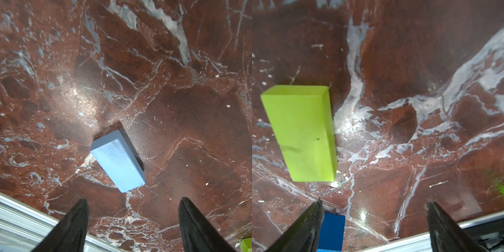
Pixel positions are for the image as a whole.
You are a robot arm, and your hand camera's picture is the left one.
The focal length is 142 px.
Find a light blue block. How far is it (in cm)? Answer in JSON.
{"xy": [118, 161], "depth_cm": 13.0}
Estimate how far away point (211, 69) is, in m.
0.11
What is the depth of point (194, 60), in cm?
10.9
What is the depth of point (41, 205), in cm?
17.4
